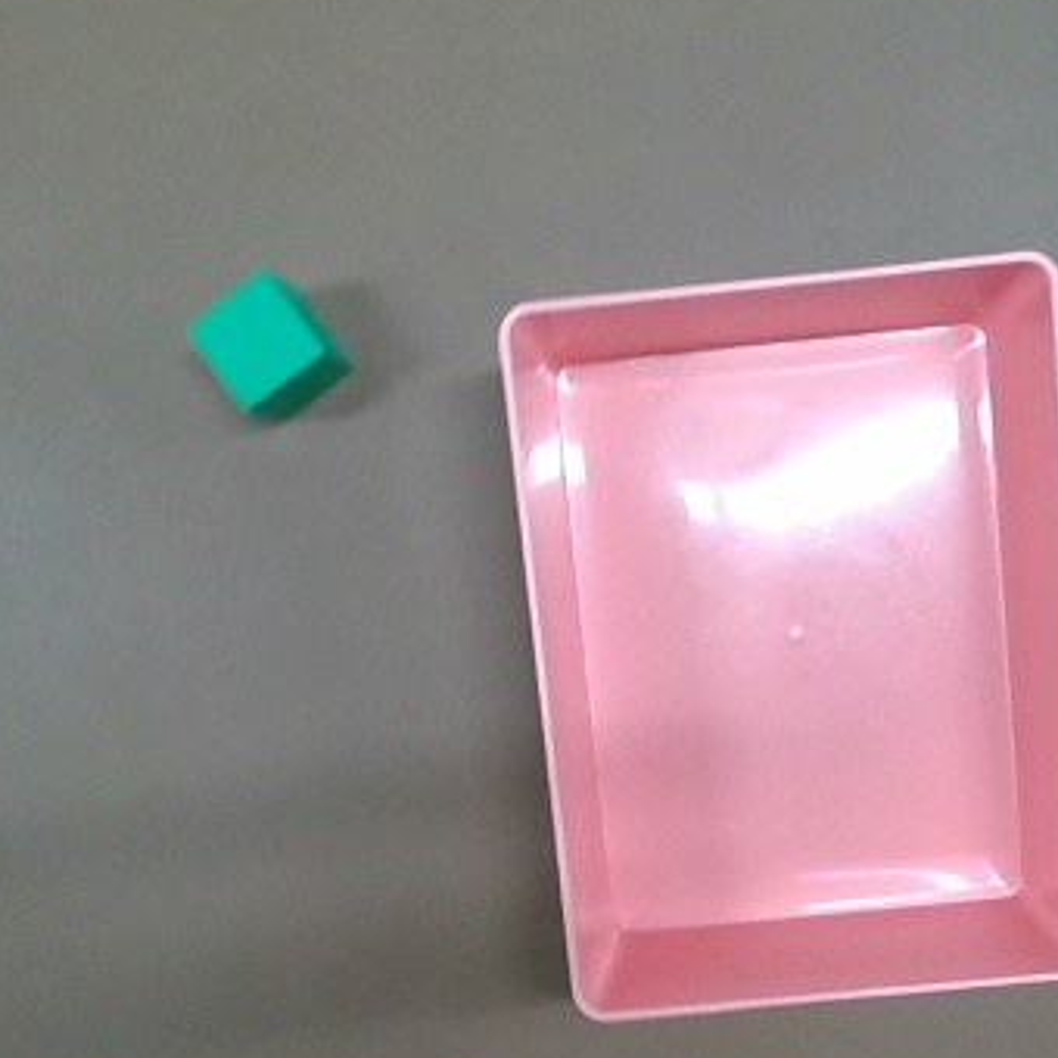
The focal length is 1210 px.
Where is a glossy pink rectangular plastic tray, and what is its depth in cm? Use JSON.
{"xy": [798, 527], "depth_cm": 62.0}
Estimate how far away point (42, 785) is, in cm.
64.7
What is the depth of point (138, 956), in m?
0.659
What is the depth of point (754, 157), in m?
0.599
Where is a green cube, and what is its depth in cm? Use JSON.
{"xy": [272, 356], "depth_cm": 57.0}
